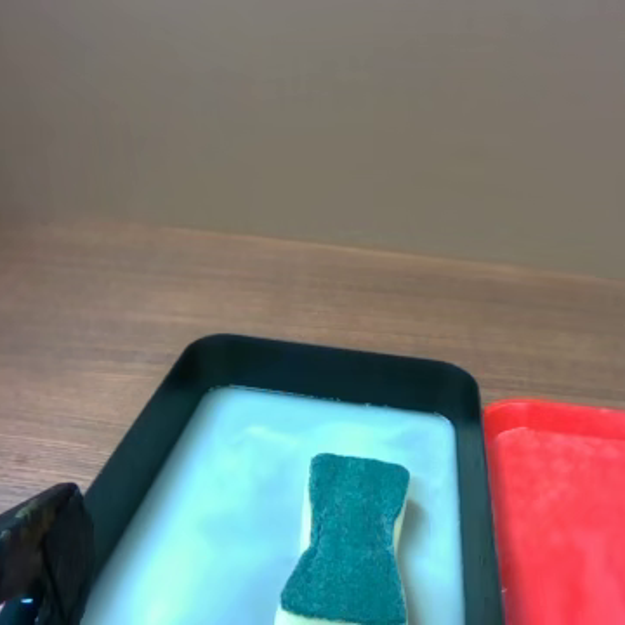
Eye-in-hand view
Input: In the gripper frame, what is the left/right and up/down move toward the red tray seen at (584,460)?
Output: Right 132 mm, down 166 mm.
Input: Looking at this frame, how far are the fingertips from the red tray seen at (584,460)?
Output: 296 mm.
